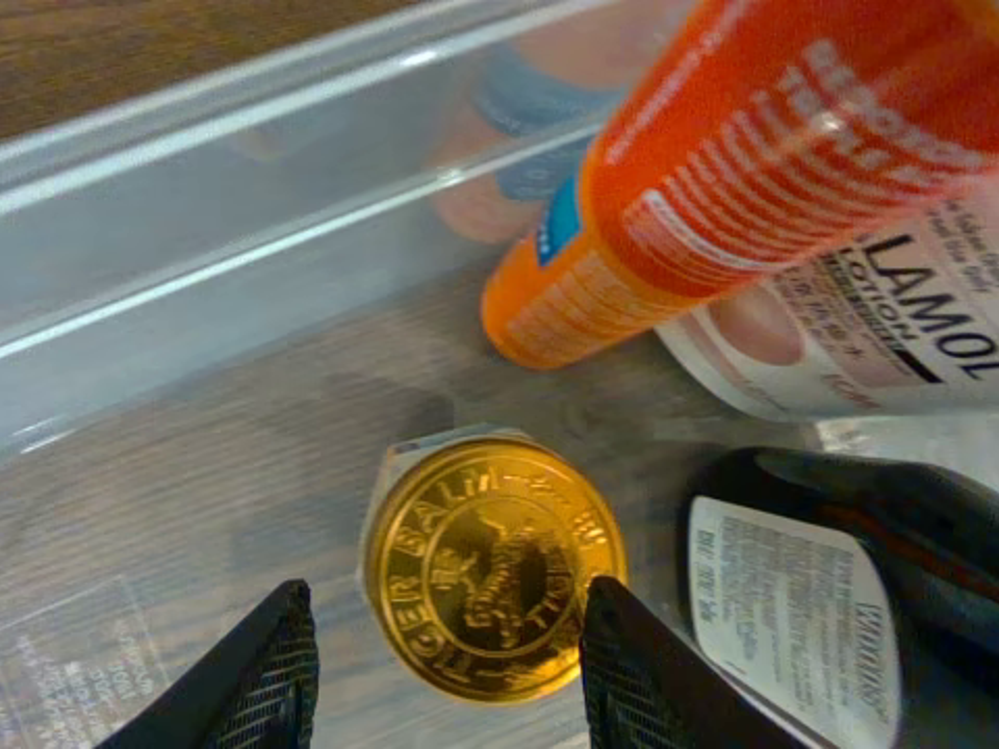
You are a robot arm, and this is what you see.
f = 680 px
The three-part move needed to put the fingertips on the bottle near (808, 121) is 30 mm right, 67 mm up and 11 mm back.
